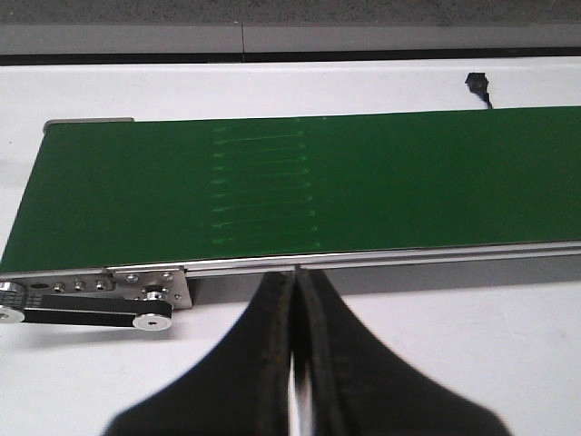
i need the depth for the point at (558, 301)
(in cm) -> 38.9 cm
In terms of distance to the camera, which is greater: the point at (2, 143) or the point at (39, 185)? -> the point at (2, 143)
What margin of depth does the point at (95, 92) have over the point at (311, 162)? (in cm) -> 14.8 cm
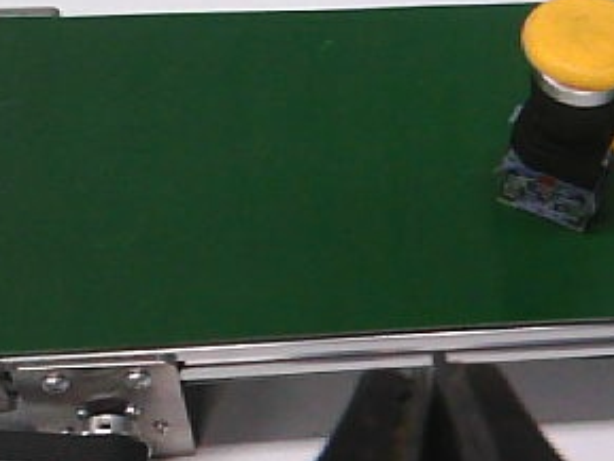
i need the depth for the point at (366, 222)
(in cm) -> 35.2 cm
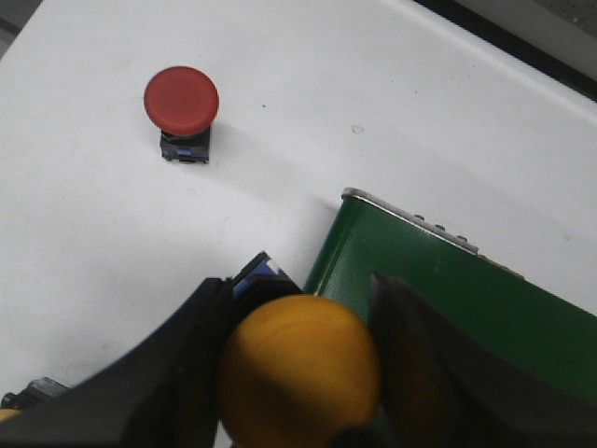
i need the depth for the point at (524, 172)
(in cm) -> 35.4 cm
